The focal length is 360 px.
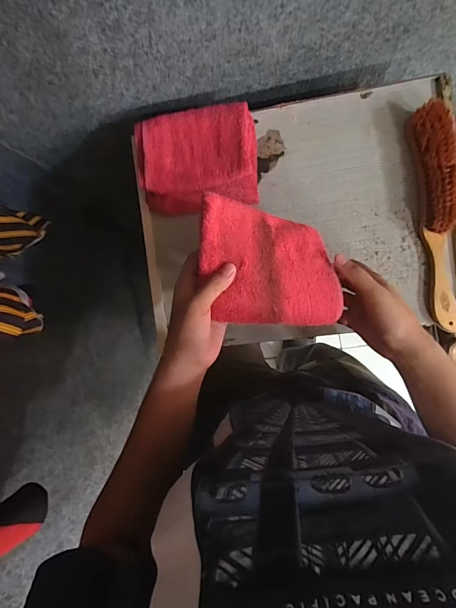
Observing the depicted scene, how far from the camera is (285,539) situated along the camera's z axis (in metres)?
0.207

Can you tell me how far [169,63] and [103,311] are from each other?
1.846ft

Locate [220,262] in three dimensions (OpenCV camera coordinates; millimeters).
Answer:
(-7, -40, 349)

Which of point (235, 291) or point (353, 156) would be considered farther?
point (353, 156)

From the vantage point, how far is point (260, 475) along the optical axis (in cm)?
24.7

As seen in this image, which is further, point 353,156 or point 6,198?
point 6,198

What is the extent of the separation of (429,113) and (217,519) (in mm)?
457

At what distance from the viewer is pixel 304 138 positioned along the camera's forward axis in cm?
46.4

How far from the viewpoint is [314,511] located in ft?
0.729

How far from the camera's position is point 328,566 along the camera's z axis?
192 mm

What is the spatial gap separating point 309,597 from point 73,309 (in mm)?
644

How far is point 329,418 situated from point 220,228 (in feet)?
0.669

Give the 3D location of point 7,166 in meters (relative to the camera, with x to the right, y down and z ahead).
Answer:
(-0.359, -0.223, 0.589)

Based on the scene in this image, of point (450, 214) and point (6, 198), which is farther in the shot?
point (6, 198)

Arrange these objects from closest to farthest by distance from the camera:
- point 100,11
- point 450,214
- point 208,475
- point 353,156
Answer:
point 208,475, point 100,11, point 450,214, point 353,156

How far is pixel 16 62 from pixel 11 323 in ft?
0.891

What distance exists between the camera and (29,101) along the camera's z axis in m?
0.433

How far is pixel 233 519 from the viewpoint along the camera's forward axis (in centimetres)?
22.4

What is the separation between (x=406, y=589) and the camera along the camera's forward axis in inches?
6.94

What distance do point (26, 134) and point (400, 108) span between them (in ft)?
1.617

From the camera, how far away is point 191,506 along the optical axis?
0.776 ft

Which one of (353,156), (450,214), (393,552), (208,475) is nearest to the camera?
(393,552)

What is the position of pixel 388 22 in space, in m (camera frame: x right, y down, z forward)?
(0.177, -0.311, 0.405)
